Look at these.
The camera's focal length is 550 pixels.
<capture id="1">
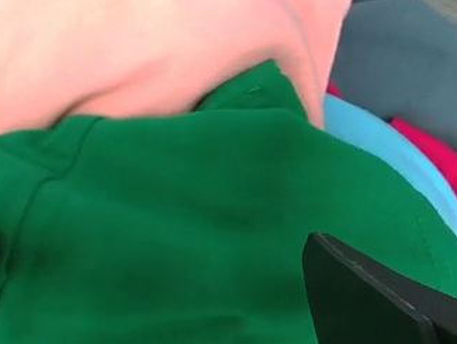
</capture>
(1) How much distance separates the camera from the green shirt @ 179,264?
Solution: 16.7 centimeters
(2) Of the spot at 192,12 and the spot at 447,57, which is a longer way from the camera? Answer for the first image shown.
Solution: The spot at 447,57
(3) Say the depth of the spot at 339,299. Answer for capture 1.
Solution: 12.6 centimeters
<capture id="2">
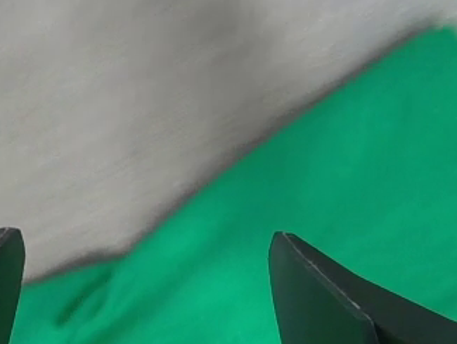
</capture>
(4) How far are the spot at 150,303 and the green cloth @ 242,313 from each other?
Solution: 4.2 centimeters
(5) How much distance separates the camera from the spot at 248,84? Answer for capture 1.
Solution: 18.8 centimeters
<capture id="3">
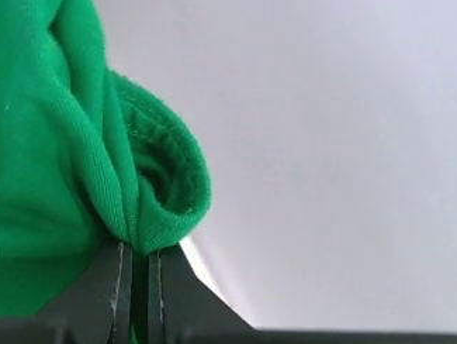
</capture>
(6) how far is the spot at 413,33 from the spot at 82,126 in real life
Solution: 10.2 centimeters
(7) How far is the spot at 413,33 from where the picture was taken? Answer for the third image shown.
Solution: 16.7 centimeters
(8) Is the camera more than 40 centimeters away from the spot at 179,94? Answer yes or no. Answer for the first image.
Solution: No
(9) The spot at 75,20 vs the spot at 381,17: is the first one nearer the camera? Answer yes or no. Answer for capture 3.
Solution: Yes
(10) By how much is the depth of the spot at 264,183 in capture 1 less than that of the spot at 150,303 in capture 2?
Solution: 7.0 centimeters
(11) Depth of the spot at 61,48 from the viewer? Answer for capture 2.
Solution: 22.7 centimeters
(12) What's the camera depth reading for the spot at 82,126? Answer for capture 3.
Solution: 12.0 centimeters
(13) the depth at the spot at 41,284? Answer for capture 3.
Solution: 12.1 centimeters
